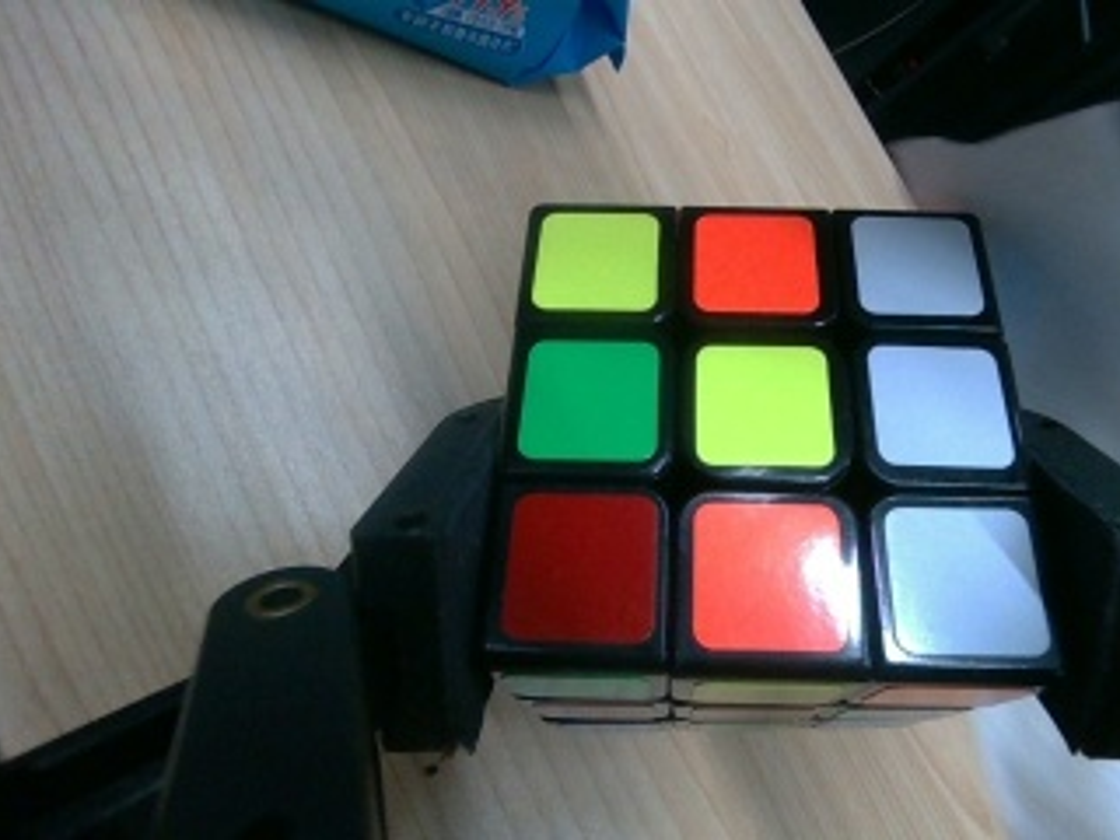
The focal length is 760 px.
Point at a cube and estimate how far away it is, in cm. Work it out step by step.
Pixel: (761, 442)
Edges: (502, 469), (1023, 469)
Apparent span = 1023 - 502 = 521 px
True span ≈ 4.8 cm
Distance from the camera = focal length · true span / apparent span = 760 · 4.8 / 521 = 7.0 cm
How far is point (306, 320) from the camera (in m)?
0.155
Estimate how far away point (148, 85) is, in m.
0.154
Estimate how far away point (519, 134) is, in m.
0.229
